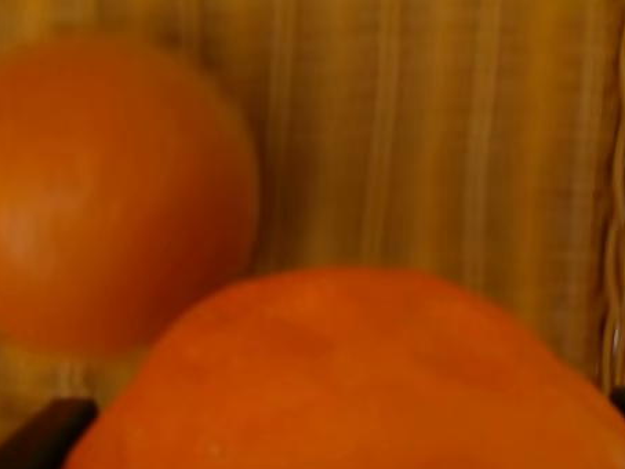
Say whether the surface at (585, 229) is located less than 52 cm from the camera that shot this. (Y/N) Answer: Y
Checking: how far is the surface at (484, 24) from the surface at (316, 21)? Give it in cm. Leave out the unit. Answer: 4.7
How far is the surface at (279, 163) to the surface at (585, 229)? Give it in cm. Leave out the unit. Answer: 8.7
